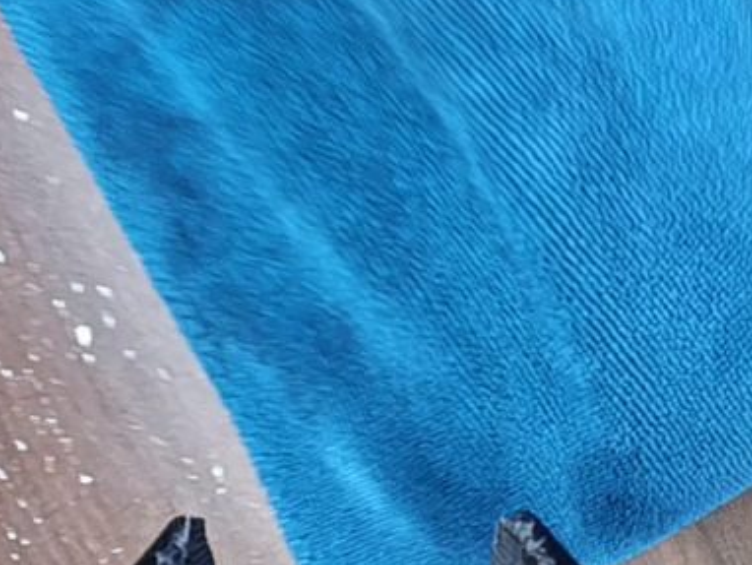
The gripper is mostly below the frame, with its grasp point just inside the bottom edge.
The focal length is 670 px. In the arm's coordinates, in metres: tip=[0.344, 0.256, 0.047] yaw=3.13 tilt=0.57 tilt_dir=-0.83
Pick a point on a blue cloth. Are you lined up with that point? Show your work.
Blue cloth: at (532, 186)
Going straight down, the gripper lands at: (397, 496)
Offset right in the image: about 0.022 m
Offset up in the image: about 0.054 m
Image right, in the arm's axes = (cos(yaw), sin(yaw)) = (cos(3.13), sin(3.13)) = (-1.000, 0.012)
Image up, in the arm's axes = (-sin(yaw), cos(yaw)) = (-0.012, -1.000)
Move = offset right * image right + offset up * image up = 0.022 * (-1.000, 0.012) + 0.054 * (-0.012, -1.000) = (-0.023, -0.054) m
Target = tip + move = (0.344, 0.256) + (-0.023, -0.054) = (0.321, 0.202) m
Distance to move = sqrt((-0.023)^2 + (-0.054)^2) = 0.059 m
Lined up (within 0.02 m)? 0.059 >= 0.02, so no
